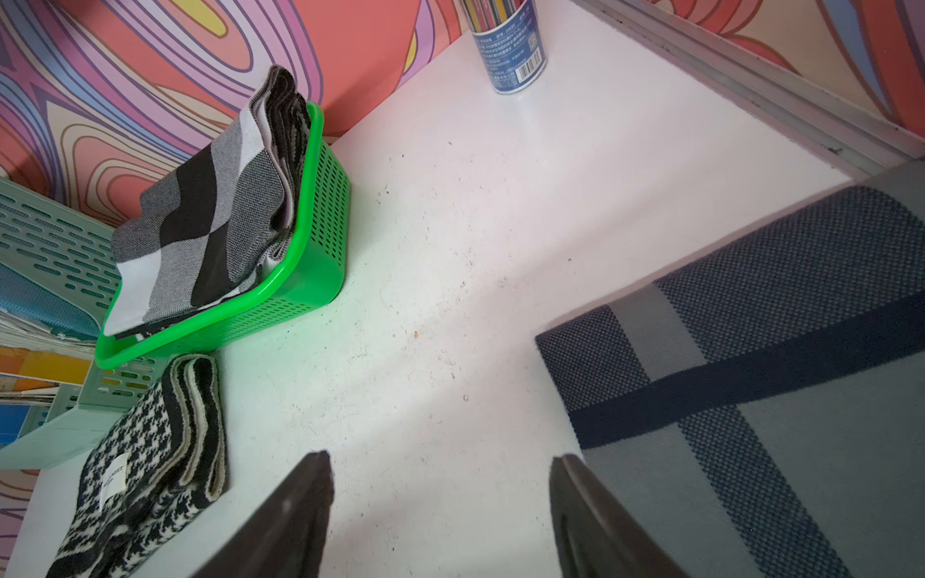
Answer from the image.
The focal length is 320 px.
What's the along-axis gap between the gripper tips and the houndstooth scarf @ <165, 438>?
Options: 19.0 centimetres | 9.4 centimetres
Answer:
19.0 centimetres
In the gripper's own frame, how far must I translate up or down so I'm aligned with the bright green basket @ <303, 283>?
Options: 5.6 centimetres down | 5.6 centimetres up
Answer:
5.6 centimetres down
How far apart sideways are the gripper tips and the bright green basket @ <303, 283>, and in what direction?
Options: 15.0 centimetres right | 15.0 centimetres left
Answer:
15.0 centimetres left
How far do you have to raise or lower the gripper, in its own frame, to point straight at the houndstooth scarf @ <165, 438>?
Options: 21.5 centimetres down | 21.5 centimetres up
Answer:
21.5 centimetres down
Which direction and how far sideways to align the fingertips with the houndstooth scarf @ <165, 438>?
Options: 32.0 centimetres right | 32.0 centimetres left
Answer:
32.0 centimetres left
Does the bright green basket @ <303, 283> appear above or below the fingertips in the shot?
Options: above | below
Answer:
above
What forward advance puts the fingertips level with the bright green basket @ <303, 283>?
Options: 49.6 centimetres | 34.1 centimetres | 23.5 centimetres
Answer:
23.5 centimetres
